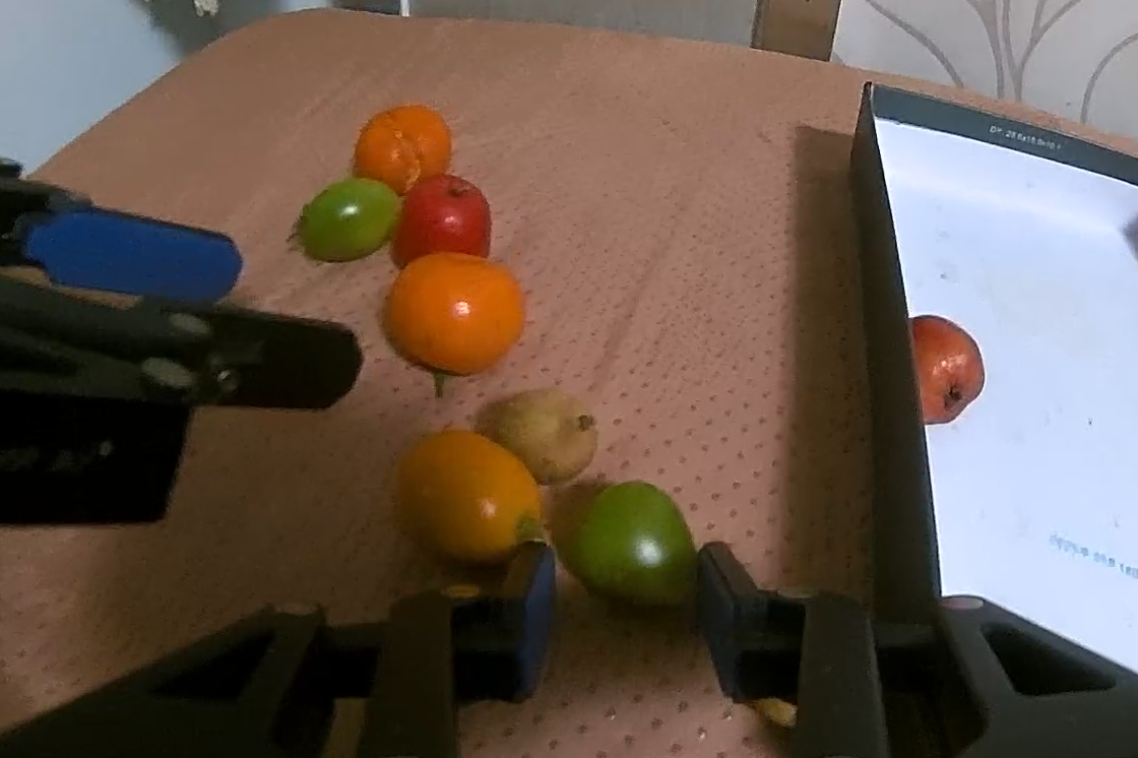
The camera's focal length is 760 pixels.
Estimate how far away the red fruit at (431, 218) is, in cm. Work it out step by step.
Real size: about 3.1 cm
Opposite edges: (399, 222), (490, 212)
Apparent size = sqrt((490 - 399)^2 + (222 - 212)^2) = 92 px
Depth = focal length * real size / apparent size = 760 * 3.1 / 92 = 25.6 cm
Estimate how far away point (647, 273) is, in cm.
26.1
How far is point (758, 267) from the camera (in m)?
0.268
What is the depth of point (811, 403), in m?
0.221
